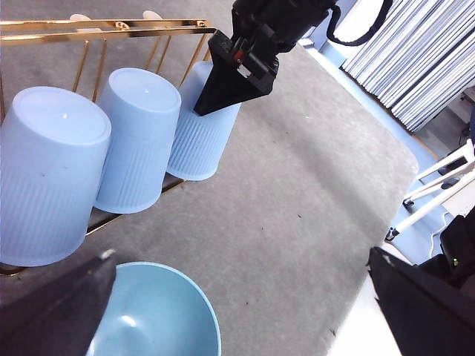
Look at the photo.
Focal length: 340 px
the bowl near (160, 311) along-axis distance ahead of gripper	13.0 centimeters
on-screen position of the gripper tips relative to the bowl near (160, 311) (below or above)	above
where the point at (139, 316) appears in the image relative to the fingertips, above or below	below
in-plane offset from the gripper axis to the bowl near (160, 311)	left 7.3 centimeters; down 14.0 centimeters
